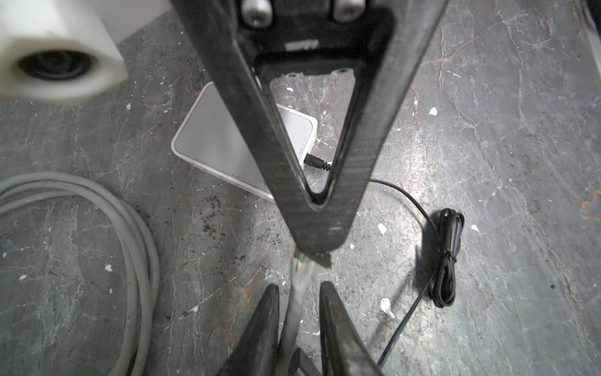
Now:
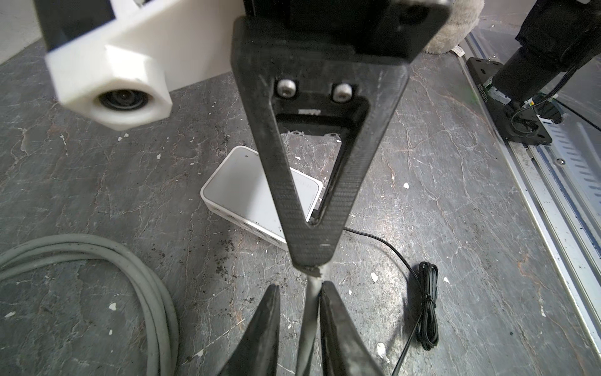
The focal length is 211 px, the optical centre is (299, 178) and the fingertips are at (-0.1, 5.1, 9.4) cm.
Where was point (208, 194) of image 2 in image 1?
[180, 147]
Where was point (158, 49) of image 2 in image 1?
out of view
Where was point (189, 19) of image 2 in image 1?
out of view
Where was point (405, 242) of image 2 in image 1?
[425, 186]
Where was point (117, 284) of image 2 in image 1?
[109, 246]
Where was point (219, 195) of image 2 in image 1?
[193, 148]
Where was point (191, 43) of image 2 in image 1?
out of view
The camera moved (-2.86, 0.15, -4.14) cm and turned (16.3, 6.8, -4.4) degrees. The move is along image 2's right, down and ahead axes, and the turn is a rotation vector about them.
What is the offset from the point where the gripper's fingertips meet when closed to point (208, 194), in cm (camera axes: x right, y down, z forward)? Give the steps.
Match in image 1: (180, 147)
Lens distortion: small
Without the rotation = (180, 147) rotated by (-16.3, -6.8, 4.4) degrees = (146, 197)
Shift in x = 146 − 208 = -62 px
Pixels from centre = 146 − 299 = -153 px
Depth = (focal length × move right − pixels from centre × move ahead) ÷ shift = (211 × (-2.86) − (-153) × (-4.14)) ÷ (-62) = (-603.46 − 633.42) ÷ (-62) = -1236.88 ÷ (-62) = 19.9 cm
Right of the camera = (x − centre x) × depth ÷ focal length = (208 − 299) × 19.9 ÷ 211 = -8.6 cm
Down from the camera = (y − centre y) × depth ÷ focal length = (194 − 178) × 19.9 ÷ 211 = 1.5 cm
From the fingertips = (right, down, depth) − fingertips = (-8.6, 1.5, 19.9) − (-0.1, 5.1, 9.4) = (-8.5, -3.6, 10.5) cm
Between the fingers? no
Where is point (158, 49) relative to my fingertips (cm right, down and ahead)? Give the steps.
Match in image 1: out of view, so can't triangulate
Depth by eye ≈ 9.0 cm
Right of the camera ≈ -6.1 cm
Down from the camera ≈ -5.2 cm
From the fingertips = (right, down, depth) − fingertips = (-6.1, -5.2, 9.0) − (-0.1, 5.1, 9.4) = (-6.0, -10.3, -0.4) cm
Between the fingers? no
